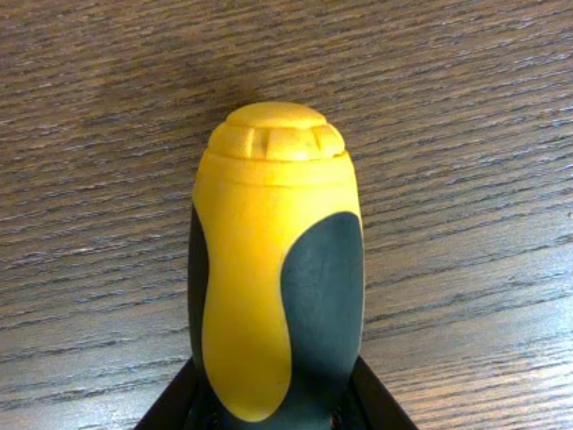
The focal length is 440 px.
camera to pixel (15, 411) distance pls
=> 99 mm
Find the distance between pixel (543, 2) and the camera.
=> 81 mm
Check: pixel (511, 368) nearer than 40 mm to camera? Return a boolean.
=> false
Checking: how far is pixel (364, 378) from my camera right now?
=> 76 mm
